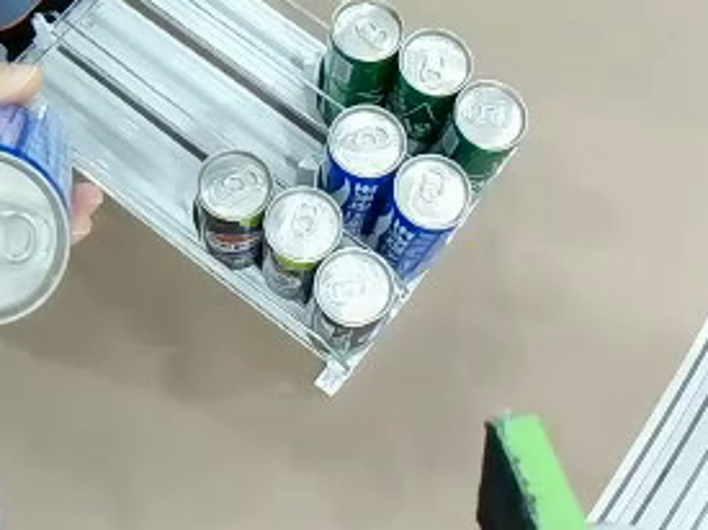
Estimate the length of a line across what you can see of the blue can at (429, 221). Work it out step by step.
Physical size ≈ 4.3 cm
Edges: (392, 202), (451, 232)
Size in pixels = √((451 − 392)² + (232 − 202)²) = 66 px
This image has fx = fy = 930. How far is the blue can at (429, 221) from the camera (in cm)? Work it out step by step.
Depth = focal length × physical size ÷ size in pixels = 930 × 4.3 ÷ 66 = 60.6 cm
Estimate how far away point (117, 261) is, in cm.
71.6
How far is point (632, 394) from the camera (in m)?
0.68
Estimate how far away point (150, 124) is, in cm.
75.4
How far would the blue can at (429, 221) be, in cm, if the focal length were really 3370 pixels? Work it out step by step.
Depth = focal length × physical size ÷ size in pixels = 3370 × 4.3 ÷ 66 = 219.6 cm
